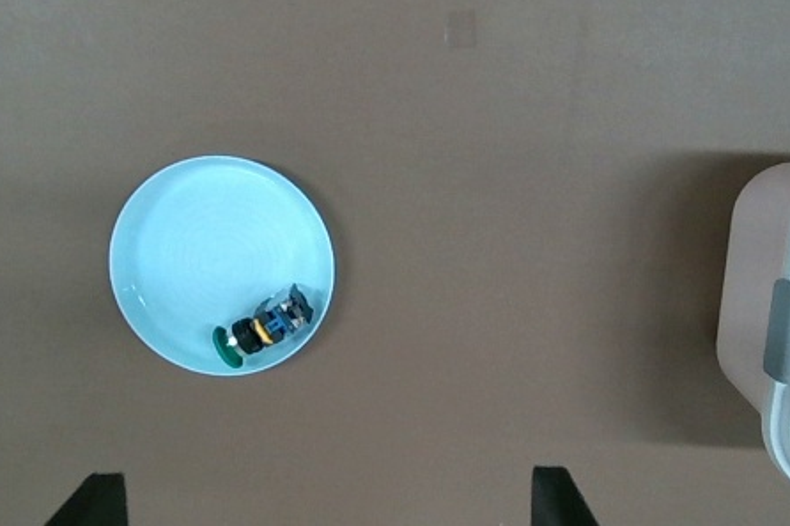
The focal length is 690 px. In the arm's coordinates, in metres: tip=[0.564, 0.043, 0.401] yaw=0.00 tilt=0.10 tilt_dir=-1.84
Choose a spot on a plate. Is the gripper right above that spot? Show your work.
Plate: pixel (188, 243)
Going straight down, the gripper lands at: (378, 208)
Offset right in the image ≈ -0.159 m
Offset up in the image ≈ -0.027 m
Image right, in the arm's axes = (cos(yaw), sin(yaw)) = (cos(0.00), sin(0.00)) = (1.000, 0.000)
Image up, in the arm's axes = (-sin(yaw), cos(yaw)) = (0.000, 1.000)
Move = offset right * image right + offset up * image up = -0.159 * (1.000, 0.000) + (-0.027) * (0.000, 1.000) = (-0.159, -0.027) m
Goal = tip + move = (0.564, 0.043) + (-0.159, -0.027) = (0.405, 0.016) m
Length of the move = sqrt((-0.159)^2 + (-0.027)^2) = 0.161 m
Lined up (within 0.02 m)? 0.161 >= 0.02, so no
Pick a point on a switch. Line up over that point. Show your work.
Switch: pixel (264, 319)
Going straight down, the gripper lands at: (378, 208)
Offset right in the image ≈ -0.092 m
Offset up in the image ≈ -0.083 m
Image right, in the arm's axes = (cos(yaw), sin(yaw)) = (cos(0.00), sin(0.00)) = (1.000, 0.000)
Image up, in the arm's axes = (-sin(yaw), cos(yaw)) = (0.000, 1.000)
Move = offset right * image right + offset up * image up = -0.092 * (1.000, 0.000) + (-0.083) * (0.000, 1.000) = (-0.092, -0.083) m
Goal = tip + move = (0.564, 0.043) + (-0.092, -0.083) = (0.472, -0.040) m
Length of the move = sqrt((-0.092)^2 + (-0.083)^2) = 0.124 m
Already lined up (within 0.02 m)? 0.124 >= 0.02, so no
